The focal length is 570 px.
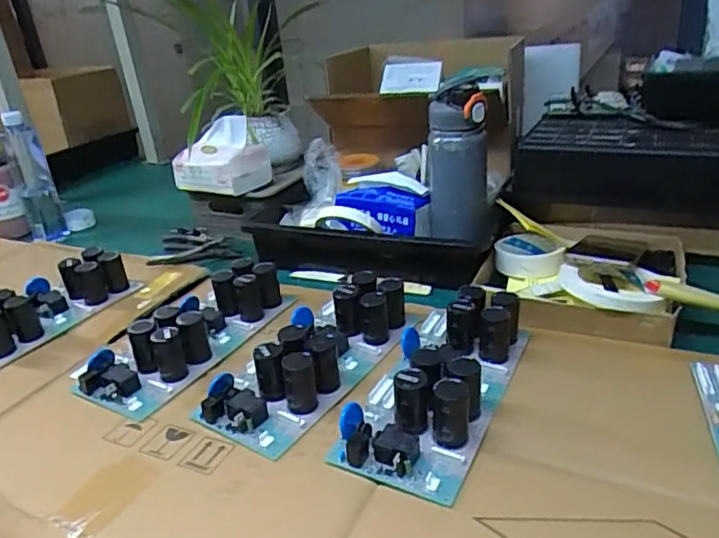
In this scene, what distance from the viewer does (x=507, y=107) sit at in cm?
93.2

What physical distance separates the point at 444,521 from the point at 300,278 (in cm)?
47.1

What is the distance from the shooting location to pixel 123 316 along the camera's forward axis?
74.7 cm

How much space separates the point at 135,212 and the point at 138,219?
1.7cm

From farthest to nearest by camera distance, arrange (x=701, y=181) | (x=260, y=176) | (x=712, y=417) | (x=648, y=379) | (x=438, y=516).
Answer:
(x=260, y=176)
(x=701, y=181)
(x=648, y=379)
(x=712, y=417)
(x=438, y=516)

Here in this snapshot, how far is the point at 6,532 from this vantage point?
45.4 cm

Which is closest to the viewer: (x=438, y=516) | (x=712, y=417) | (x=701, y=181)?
(x=438, y=516)

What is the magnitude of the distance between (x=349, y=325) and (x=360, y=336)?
0.02 meters

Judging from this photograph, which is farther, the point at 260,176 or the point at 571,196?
the point at 260,176

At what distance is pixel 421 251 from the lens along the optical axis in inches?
29.26

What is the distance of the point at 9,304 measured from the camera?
69.6 centimetres

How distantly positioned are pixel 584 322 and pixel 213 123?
661 mm

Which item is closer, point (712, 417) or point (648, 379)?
point (712, 417)

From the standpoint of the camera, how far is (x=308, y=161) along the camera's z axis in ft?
3.10

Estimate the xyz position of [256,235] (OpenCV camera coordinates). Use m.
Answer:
(-0.151, -0.049, 0.840)

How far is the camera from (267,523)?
43.3cm

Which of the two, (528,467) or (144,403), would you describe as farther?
(144,403)

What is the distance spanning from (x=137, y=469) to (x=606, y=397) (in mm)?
429

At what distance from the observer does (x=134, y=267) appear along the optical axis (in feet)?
2.90

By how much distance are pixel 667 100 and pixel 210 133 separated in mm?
719

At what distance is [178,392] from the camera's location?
585 millimetres

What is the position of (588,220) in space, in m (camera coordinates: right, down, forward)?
(0.328, -0.069, 0.819)

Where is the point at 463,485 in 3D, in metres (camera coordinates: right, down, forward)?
(0.082, 0.171, 0.452)
